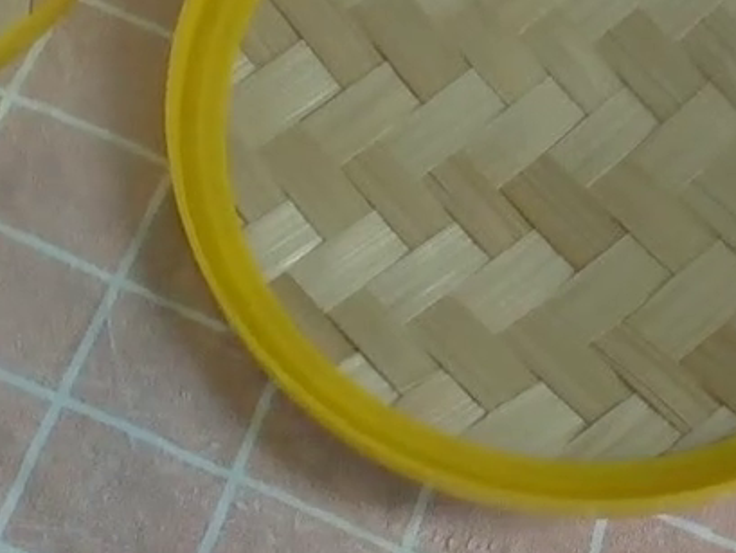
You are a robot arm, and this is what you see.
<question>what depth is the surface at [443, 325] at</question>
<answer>44.2 centimeters</answer>
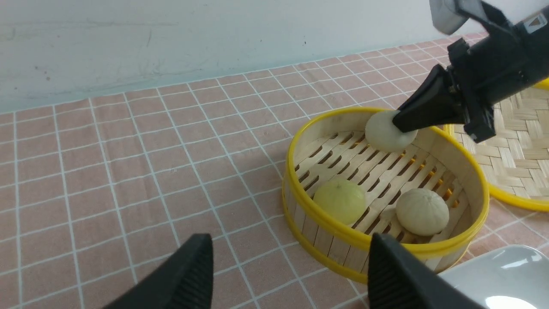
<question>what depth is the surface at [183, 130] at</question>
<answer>51.6 centimeters</answer>
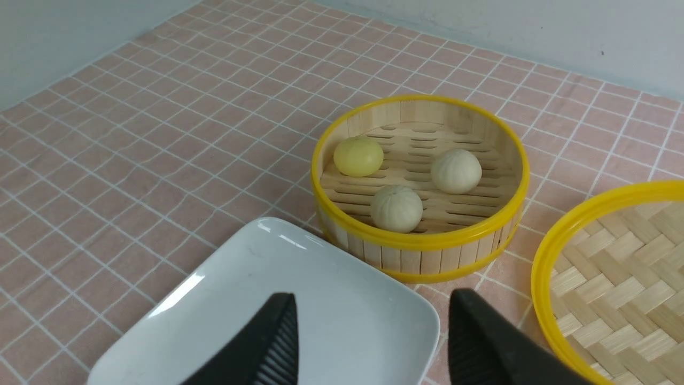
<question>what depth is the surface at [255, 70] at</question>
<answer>78.8 centimeters</answer>
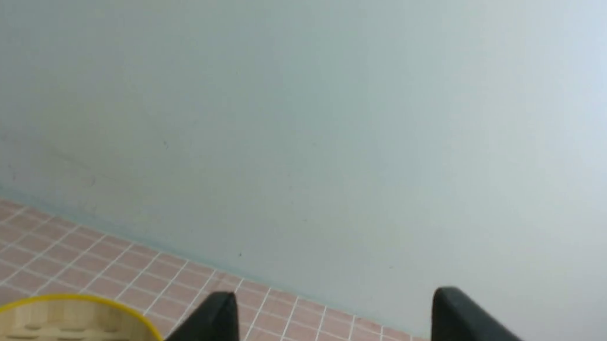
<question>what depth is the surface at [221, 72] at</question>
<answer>76.7 centimeters</answer>
